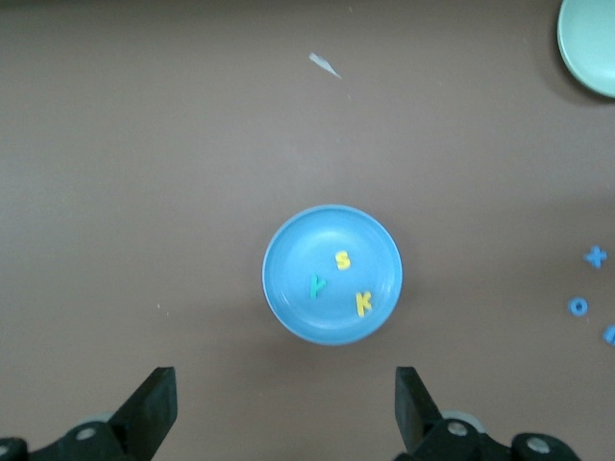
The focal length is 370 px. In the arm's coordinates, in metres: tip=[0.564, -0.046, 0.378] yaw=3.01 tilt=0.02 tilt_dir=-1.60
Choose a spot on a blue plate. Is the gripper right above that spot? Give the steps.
Blue plate: at (332, 264)
Going straight down, the gripper lands at: (304, 259)
Error right in the image ~ 0.039 m
Error up in the image ~ -0.008 m
Image right, in the arm's axes = (cos(yaw), sin(yaw)) = (cos(3.01), sin(3.01)) = (-0.991, 0.131)
Image up, in the arm's axes = (-sin(yaw), cos(yaw)) = (-0.131, -0.991)
Move = error right * image right + error up * image up = 0.039 * (-0.991, 0.131) + (-0.008) * (-0.131, -0.991) = (-0.038, 0.013) m
Goal = tip + move = (0.564, -0.046) + (-0.038, 0.013) = (0.526, -0.033) m
Distance to move = sqrt((-0.038)**2 + 0.013**2) = 0.040 m
Lined up (within 0.02 m)? 0.040 >= 0.02, so no
